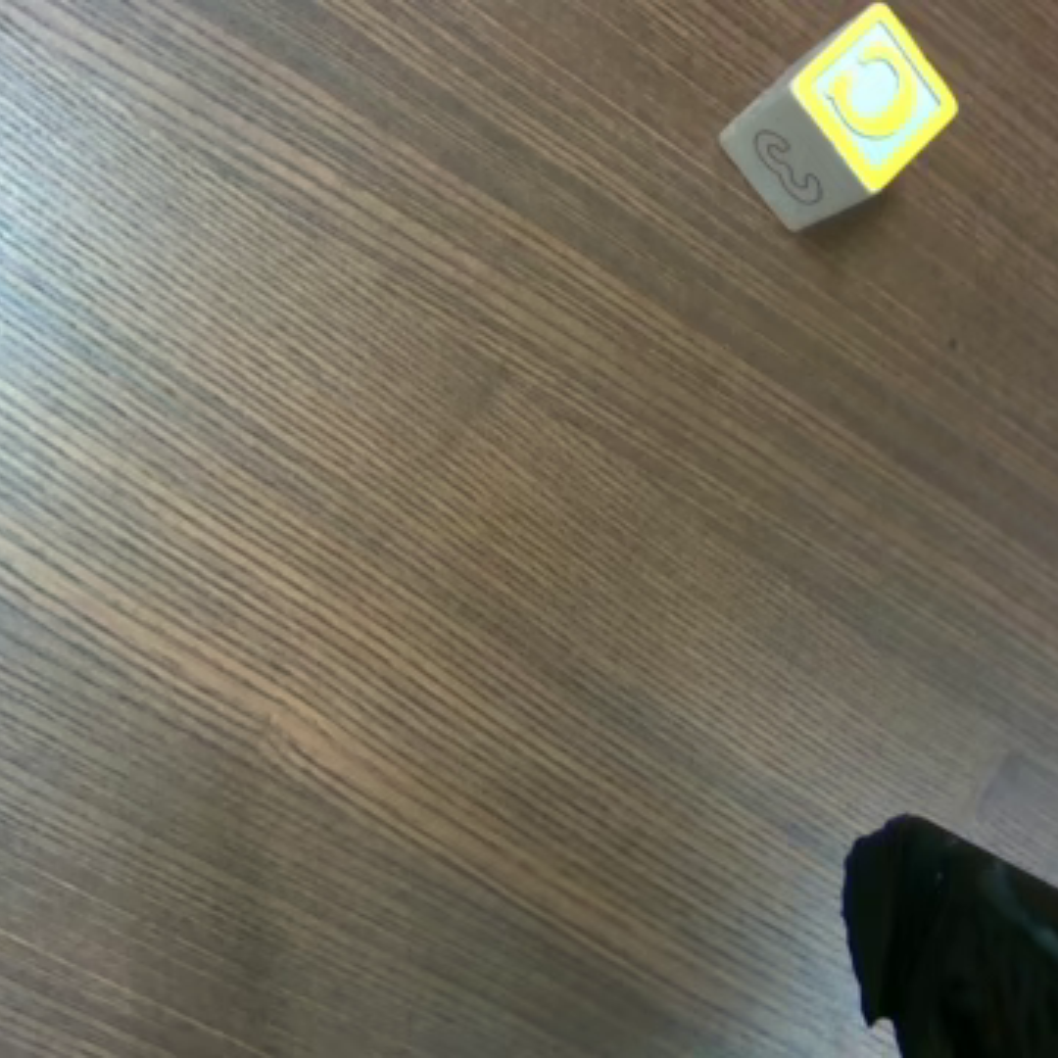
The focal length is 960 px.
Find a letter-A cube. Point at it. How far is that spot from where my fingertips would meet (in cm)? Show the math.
Where the fingertips would meet: pixel (406, 869), depth ≈ 9.5 cm
Letter-A cube: pixel (844, 119), depth ≈ 19.8 cm
Ahead = object depth - fingertip depth = 19.8 - 9.5 = 10.3 cm
Right of the fingertips ≈ 9.1 cm
Down from the fingertips ≈ -12.0 cm
Straight-line distance = √(ahead² + right² + down²) = √(10.3² + 9.1² + (-12.0)²) = 18.2 cm
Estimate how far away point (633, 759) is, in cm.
22.5
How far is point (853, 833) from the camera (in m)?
0.236
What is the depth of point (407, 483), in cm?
21.4
